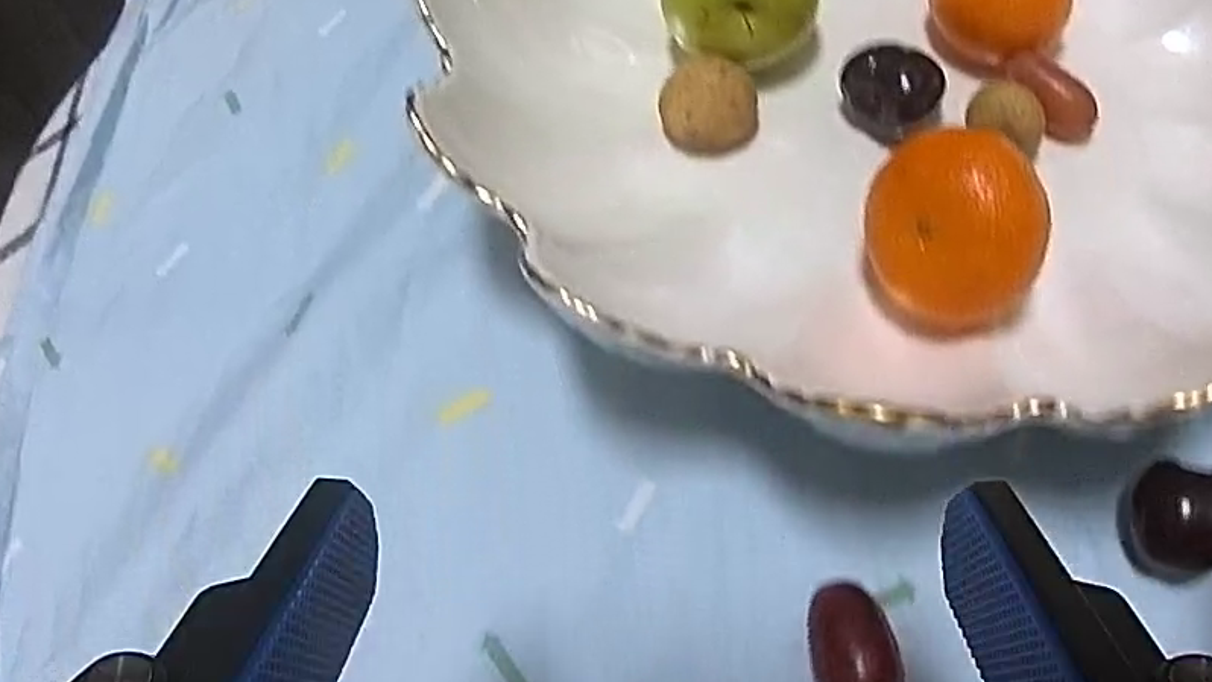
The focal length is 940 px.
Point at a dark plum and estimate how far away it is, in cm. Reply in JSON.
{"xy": [889, 87], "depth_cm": 25.5}
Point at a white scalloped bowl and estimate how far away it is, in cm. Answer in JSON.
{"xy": [1202, 69], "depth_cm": 26.4}
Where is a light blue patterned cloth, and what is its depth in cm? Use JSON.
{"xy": [306, 281], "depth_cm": 26.9}
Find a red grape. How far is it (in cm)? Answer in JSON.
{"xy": [852, 652], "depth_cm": 18.1}
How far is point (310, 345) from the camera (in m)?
0.255
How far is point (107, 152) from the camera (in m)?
0.315
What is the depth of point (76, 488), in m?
0.231
